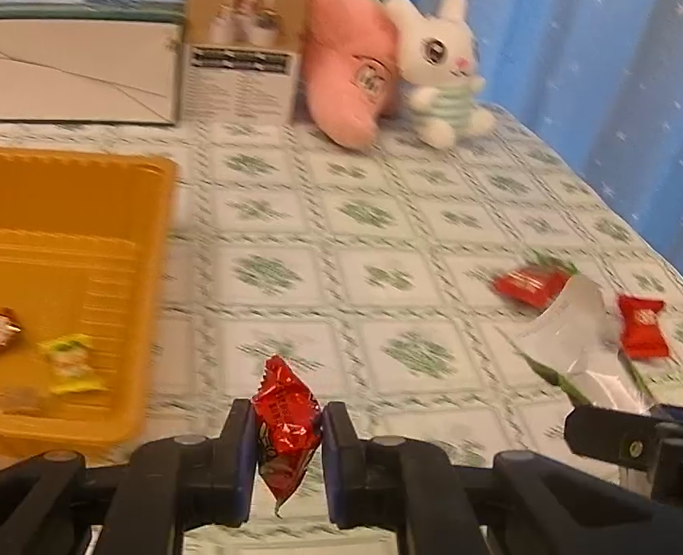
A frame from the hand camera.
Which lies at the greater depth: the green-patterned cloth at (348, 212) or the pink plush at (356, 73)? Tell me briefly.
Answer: The pink plush lies farther out.
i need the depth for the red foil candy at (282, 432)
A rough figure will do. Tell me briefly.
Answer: Maybe 14 centimetres.
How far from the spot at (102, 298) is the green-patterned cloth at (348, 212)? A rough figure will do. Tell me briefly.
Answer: I'd say 24 centimetres.
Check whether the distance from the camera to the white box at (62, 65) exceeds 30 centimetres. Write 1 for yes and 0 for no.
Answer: 1
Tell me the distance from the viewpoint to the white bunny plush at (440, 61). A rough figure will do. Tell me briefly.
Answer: Roughly 65 centimetres from the viewpoint.
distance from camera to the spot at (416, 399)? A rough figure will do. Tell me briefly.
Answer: Approximately 39 centimetres.
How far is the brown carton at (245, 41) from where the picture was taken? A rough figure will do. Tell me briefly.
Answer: I'd estimate 61 centimetres.
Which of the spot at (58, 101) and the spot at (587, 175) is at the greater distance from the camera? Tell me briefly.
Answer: I'd go with the spot at (587, 175).
